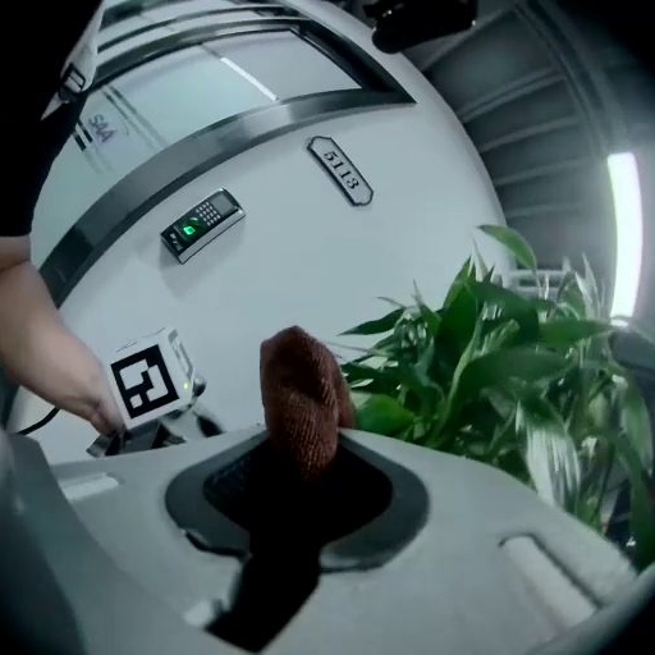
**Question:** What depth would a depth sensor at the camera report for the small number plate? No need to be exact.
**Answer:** About 49 centimetres.

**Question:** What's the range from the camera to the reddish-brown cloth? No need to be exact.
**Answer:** About 8 centimetres.

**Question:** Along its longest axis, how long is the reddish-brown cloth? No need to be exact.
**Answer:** About 7 centimetres.

